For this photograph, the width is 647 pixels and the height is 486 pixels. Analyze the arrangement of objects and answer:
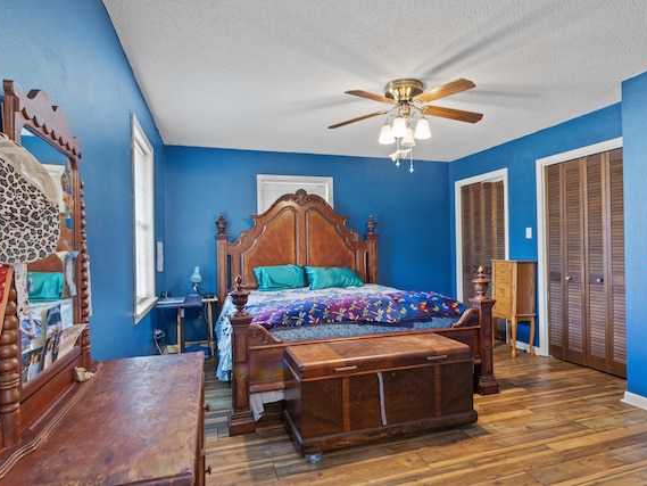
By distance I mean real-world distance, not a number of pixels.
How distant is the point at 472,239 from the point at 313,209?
228cm

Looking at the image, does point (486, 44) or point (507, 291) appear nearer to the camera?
point (486, 44)

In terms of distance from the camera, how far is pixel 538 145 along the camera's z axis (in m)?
4.26

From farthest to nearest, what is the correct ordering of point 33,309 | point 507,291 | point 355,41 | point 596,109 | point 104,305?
point 507,291
point 596,109
point 355,41
point 104,305
point 33,309

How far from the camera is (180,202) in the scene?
476 cm

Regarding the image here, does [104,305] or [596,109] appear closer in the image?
[104,305]

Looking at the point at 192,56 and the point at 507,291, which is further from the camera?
the point at 507,291

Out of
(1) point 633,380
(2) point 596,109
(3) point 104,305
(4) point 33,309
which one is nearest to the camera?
(4) point 33,309

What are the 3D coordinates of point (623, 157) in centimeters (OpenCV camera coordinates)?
(239, -68, 302)

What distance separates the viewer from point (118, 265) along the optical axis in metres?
2.22

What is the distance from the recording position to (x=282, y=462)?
2223 mm

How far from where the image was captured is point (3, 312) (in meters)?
0.87

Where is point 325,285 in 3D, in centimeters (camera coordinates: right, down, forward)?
(3, 48, 445)

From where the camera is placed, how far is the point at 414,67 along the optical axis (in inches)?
107

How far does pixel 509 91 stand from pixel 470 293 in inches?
121

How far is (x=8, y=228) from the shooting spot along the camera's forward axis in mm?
897

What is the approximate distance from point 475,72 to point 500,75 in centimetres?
21

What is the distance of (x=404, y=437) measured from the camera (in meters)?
2.46

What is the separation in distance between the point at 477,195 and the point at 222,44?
4.00 metres

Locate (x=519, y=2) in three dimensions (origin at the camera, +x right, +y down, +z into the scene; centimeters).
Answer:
(103, -127, 202)

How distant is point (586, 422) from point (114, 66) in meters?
3.75

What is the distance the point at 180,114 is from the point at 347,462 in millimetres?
3213

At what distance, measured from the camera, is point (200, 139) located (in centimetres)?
451
